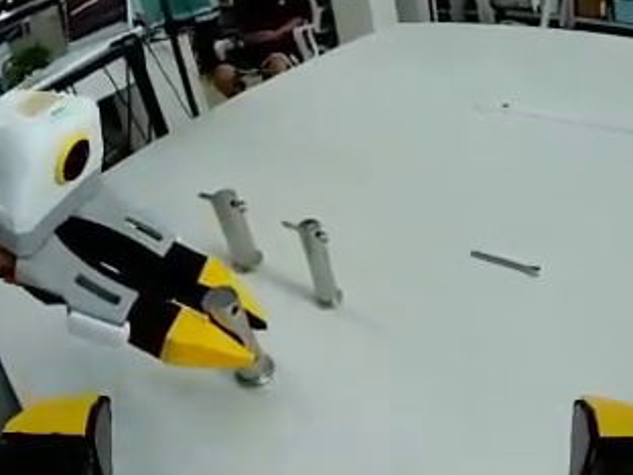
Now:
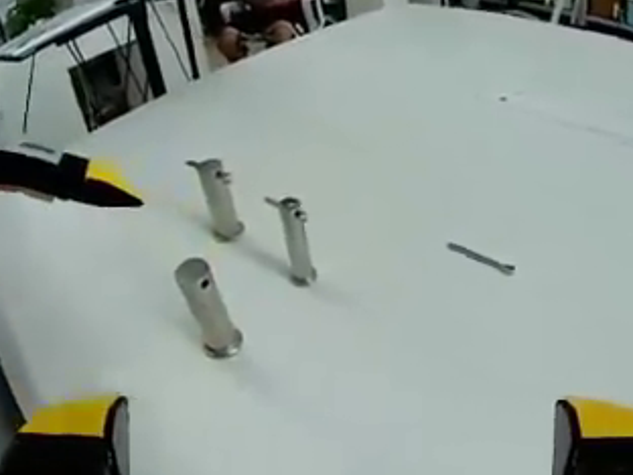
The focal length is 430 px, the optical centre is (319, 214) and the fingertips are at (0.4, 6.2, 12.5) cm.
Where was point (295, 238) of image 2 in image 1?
[317, 260]
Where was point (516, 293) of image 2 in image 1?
[539, 296]
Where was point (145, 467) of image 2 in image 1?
out of view
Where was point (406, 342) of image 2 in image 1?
[438, 353]
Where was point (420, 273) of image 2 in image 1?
[444, 284]
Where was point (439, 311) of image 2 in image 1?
[467, 320]
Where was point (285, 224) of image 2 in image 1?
[306, 246]
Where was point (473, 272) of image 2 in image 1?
[497, 278]
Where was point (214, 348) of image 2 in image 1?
[246, 378]
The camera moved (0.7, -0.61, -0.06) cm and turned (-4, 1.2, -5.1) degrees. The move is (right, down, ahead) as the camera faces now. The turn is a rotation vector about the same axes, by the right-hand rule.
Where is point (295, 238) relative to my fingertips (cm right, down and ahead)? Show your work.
Same point in image 1: (317, 260)
Lens distortion: too large to triangulate
Estimated depth ≈ 27.0 cm
Right of the camera = (x - centre x) · depth / focal length = (295 - 319) · 27.0 / 430 = -1.5 cm
Down from the camera = (y - centre y) · depth / focal length = (238 - 214) · 27.0 / 430 = 1.5 cm
From the fingertips = (right, down, depth) - fingertips = (-1.5, 1.5, 27.0) - (0.4, 6.2, 12.5) = (-1.9, -4.7, 14.5) cm
Between the fingers? no
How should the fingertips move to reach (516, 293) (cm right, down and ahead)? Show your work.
Same point in image 1: (539, 296)
Lens distortion: too large to triangulate
Estimated depth ≈ 26.0 cm
Right of the camera ≈ 13.0 cm
Down from the camera ≈ 5.2 cm
From the fingertips = (right, down, depth) - fingertips = (13.0, 5.2, 26.0) - (0.4, 6.2, 12.5) = (12.6, -1.0, 13.5) cm
Between the fingers? no
